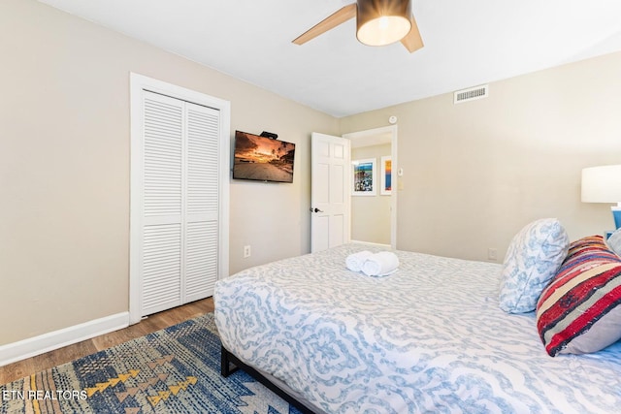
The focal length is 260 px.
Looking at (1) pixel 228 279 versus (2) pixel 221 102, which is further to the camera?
(2) pixel 221 102

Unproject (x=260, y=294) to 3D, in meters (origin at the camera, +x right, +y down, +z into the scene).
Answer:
(-0.25, 0.44, 1.31)

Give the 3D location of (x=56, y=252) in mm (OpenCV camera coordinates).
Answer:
(-1838, 330, 1896)

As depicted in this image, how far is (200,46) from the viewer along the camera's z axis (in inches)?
93.1

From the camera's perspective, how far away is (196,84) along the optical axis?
8.70ft

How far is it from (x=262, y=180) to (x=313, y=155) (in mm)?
962

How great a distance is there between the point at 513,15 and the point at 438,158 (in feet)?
5.55

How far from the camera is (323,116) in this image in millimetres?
4156

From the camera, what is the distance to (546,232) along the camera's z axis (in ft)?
3.42

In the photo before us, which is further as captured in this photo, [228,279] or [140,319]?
[140,319]

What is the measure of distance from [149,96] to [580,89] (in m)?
4.08

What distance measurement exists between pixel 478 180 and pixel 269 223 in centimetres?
262

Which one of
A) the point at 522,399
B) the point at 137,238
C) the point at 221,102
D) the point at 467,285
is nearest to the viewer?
the point at 522,399

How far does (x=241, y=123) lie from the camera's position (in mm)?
3045

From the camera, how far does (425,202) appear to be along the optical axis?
3518mm

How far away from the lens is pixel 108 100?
2.11 meters

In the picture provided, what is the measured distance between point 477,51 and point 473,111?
0.89 metres

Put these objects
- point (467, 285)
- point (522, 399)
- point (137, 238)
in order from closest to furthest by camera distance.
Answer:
point (522, 399) → point (467, 285) → point (137, 238)

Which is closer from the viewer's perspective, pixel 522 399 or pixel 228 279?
pixel 522 399

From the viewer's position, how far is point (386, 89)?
3.26 m

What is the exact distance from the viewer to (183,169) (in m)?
2.58

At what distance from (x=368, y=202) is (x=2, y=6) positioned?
217 inches

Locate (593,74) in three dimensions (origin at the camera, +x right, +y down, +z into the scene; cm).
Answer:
(268, -126, 248)
